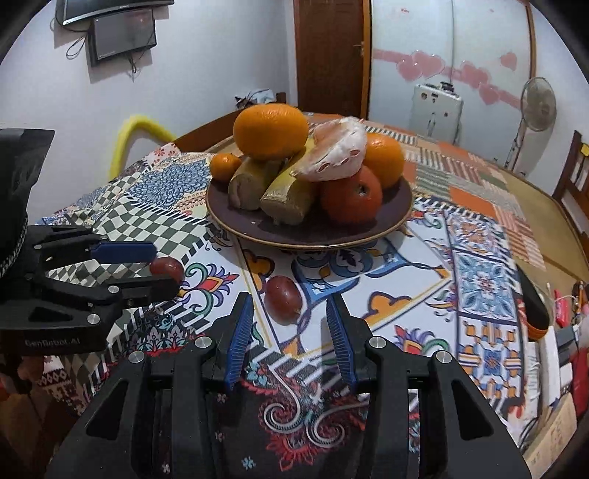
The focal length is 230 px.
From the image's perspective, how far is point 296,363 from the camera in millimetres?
110

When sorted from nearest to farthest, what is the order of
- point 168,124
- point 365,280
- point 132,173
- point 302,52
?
1. point 365,280
2. point 132,173
3. point 168,124
4. point 302,52

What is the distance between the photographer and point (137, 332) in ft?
0.398

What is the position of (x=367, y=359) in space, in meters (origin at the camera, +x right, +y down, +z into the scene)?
(0.028, 0.040, 0.069)

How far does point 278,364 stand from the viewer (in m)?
0.110

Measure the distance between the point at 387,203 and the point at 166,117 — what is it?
148.1cm

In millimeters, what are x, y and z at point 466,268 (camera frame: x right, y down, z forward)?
(151, 20, 147)

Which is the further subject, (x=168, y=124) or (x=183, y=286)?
(x=168, y=124)

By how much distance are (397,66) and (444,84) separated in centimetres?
44.7

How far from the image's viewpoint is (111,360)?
10.3 centimetres

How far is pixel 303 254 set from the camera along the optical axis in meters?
0.170

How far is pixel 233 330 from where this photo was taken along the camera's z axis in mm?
85

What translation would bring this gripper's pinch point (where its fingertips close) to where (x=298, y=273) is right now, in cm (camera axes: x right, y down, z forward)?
(0.6, -1.7, 2.7)

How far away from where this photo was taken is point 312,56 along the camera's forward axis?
1.933 metres

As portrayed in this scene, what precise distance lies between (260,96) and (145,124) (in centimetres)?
100.2

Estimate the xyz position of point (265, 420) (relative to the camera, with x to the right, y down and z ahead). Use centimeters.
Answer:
(-1.1, 8.6, 8.7)

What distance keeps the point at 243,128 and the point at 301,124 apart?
0.148 feet

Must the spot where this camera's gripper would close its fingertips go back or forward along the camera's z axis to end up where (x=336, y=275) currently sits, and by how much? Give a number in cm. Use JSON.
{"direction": "forward", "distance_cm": 2.4}

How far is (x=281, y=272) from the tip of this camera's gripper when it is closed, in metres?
0.034

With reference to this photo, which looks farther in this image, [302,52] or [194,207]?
[302,52]

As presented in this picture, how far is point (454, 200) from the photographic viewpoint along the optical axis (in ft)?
1.748

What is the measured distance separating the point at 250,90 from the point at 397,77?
132.5cm

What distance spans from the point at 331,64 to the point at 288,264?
2.731 m

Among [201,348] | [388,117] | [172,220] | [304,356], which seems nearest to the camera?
[201,348]

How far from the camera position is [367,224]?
165mm

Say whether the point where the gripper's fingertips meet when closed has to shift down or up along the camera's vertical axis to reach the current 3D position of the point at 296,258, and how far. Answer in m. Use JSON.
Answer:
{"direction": "up", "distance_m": 0.026}
